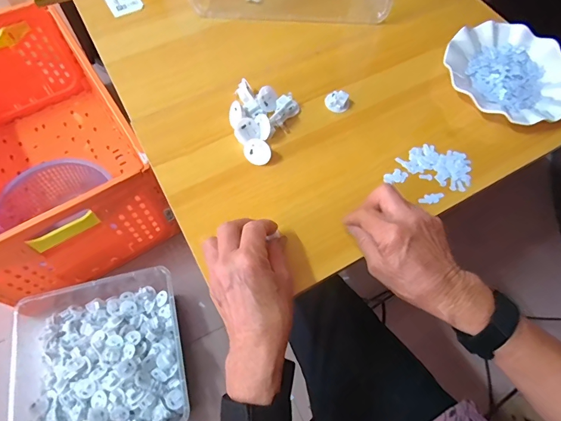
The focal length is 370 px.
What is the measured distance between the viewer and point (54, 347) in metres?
0.74

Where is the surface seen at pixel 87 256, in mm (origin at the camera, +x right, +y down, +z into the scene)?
(-417, 100, 805)

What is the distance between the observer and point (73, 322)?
2.527 ft

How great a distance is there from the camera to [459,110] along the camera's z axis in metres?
0.52

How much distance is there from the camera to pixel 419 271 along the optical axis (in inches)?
13.23

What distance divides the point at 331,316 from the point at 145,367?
401 millimetres

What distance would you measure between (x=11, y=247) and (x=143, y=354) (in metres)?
0.30

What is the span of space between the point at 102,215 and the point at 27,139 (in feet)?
1.78

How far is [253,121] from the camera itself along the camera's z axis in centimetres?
46.0

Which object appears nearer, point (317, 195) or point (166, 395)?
point (317, 195)

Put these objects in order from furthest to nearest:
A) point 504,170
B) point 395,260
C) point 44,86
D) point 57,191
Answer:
point 44,86 → point 57,191 → point 504,170 → point 395,260

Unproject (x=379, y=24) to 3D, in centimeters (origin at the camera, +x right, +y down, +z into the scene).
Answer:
(15.6, -29.3, 58.0)

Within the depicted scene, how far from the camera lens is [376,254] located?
0.37m

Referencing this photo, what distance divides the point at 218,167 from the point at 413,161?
0.798 ft

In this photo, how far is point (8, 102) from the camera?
1.06 metres

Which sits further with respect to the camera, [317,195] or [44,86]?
[44,86]

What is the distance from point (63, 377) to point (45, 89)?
0.82 m

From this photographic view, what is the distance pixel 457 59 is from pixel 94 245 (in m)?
0.75

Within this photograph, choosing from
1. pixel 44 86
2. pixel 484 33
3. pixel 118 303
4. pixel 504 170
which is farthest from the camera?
pixel 44 86

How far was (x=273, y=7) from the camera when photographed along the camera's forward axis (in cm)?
58.5

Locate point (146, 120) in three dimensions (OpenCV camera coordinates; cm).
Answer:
(-17.0, -11.6, 47.5)

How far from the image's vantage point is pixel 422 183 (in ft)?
1.48

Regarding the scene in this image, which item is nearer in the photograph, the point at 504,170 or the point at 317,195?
the point at 317,195
